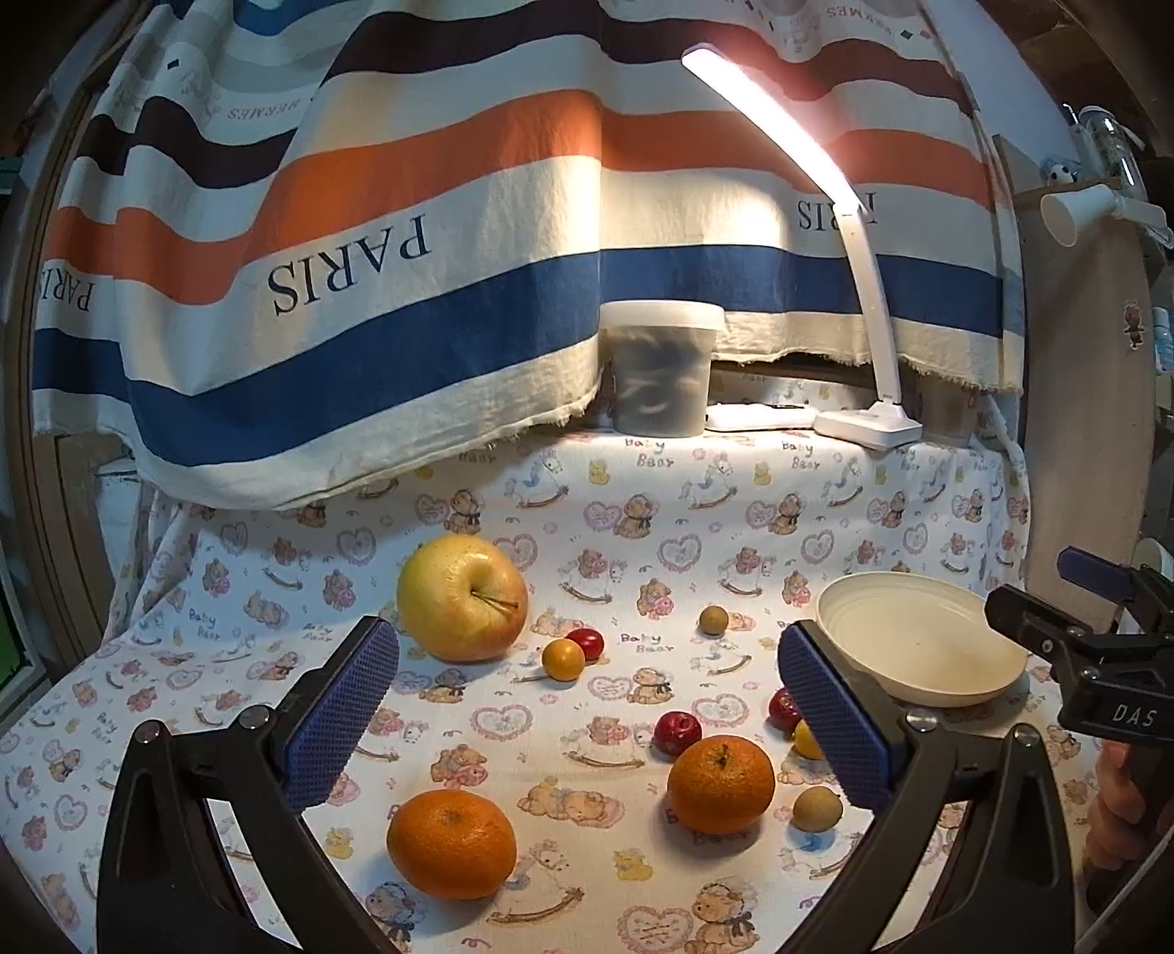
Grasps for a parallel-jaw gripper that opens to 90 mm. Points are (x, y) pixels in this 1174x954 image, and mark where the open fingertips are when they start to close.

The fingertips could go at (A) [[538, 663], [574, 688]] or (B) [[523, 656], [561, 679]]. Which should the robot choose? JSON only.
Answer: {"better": "A", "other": "blocked"}

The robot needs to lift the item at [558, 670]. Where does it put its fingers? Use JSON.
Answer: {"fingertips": [[524, 685], [597, 656]]}

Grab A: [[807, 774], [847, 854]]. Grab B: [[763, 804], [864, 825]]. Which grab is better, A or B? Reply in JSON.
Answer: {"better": "A", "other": "blocked"}

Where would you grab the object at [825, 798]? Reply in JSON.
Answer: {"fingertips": [[799, 788], [836, 842]]}

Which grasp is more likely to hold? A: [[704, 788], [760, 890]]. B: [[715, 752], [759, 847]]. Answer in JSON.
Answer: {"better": "B", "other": "finger_hits_object"}

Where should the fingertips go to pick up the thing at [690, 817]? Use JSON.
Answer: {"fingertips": [[646, 783], [786, 814]]}

